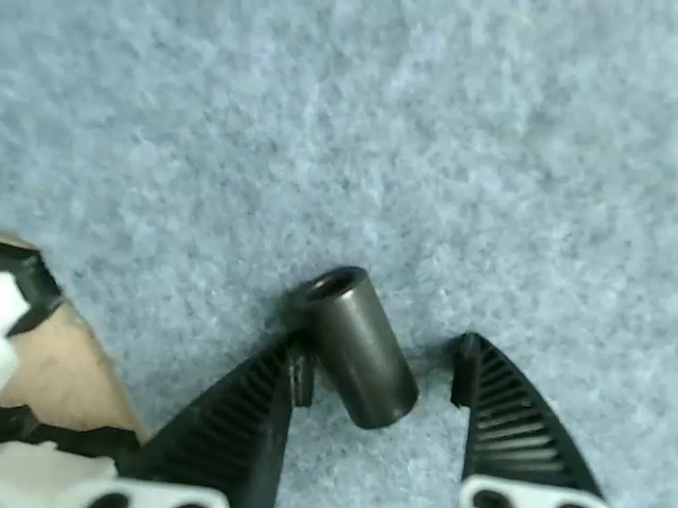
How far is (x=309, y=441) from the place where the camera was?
128 mm

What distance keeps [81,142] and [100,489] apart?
6.9 centimetres

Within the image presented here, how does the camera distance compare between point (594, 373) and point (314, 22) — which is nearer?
point (314, 22)

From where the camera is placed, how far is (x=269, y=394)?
97mm

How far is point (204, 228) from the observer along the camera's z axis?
108 mm

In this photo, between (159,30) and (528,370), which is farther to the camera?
(528,370)

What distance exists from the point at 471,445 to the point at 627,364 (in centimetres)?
5.9

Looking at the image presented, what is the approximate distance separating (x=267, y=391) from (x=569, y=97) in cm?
8.6

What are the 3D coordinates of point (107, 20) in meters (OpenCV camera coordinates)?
(-0.048, -0.046, 0.094)

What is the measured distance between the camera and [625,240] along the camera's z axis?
0.109 metres

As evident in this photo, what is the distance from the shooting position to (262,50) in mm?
96

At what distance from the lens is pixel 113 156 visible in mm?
103

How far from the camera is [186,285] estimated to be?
0.113 meters

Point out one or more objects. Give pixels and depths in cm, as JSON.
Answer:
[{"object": "single black sleeve", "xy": [354, 344], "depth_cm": 10.1}]

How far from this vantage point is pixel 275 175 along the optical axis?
10.4cm

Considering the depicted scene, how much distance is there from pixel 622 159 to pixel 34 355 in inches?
5.78

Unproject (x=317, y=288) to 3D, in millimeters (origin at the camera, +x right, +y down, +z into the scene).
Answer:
(-8, 8, 110)
